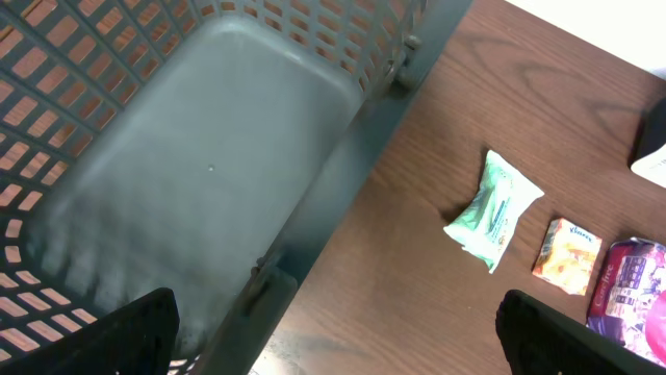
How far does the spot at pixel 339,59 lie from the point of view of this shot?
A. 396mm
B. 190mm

A

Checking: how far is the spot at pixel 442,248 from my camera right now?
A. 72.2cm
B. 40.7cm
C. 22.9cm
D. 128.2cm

B

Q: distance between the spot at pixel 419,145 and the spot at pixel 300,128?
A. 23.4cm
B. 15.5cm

B

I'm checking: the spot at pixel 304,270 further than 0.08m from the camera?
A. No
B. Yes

B

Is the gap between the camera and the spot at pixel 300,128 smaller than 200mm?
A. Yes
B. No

B

